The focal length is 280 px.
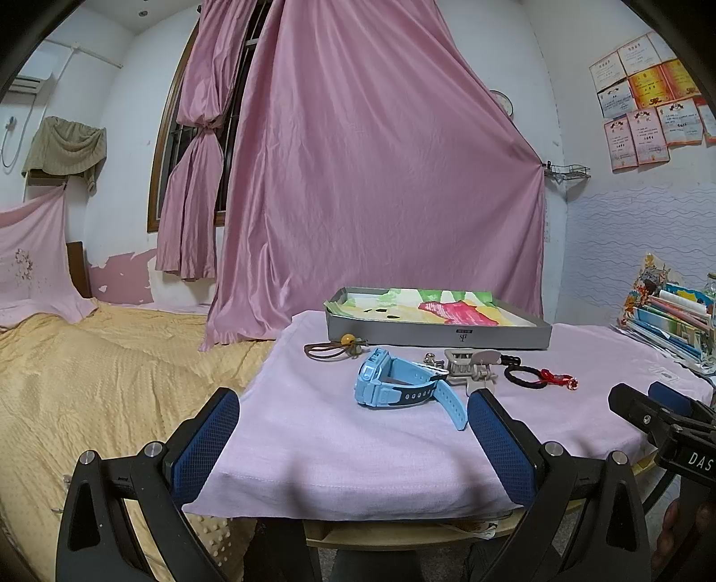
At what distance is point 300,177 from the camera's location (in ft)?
3.572

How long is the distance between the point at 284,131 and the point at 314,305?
0.810 meters

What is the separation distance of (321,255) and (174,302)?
1058mm

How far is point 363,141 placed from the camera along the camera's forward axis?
1096 mm

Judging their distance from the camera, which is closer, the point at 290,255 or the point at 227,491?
the point at 227,491

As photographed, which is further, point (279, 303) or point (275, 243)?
point (275, 243)

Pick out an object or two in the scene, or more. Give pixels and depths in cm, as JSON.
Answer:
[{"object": "blue watch", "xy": [394, 385], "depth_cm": 21.2}]

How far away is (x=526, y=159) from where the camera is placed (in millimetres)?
1062

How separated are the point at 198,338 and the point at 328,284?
2.130 feet

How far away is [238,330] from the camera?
953mm

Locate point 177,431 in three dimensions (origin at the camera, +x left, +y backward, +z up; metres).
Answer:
(0.058, -0.071, -0.039)

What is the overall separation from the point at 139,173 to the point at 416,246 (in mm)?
1877

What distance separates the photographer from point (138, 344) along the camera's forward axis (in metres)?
0.990

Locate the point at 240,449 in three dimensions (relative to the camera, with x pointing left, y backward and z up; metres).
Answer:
(0.077, -0.159, -0.093)

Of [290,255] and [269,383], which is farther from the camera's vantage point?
[290,255]

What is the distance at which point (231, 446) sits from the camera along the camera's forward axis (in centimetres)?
16.0

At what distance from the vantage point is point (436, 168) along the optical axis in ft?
3.648

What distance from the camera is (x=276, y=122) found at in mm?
1008
